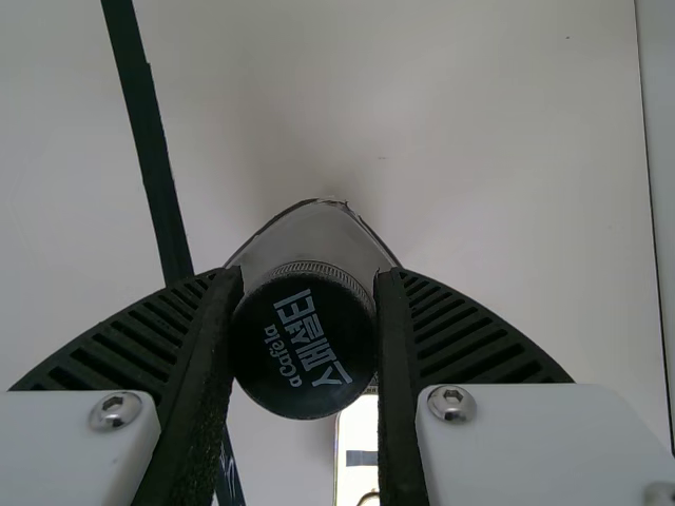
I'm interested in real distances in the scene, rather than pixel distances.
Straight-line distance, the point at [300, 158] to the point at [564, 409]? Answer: 22.2cm
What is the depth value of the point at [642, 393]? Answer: 28.2cm
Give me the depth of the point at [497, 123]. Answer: 25.9cm
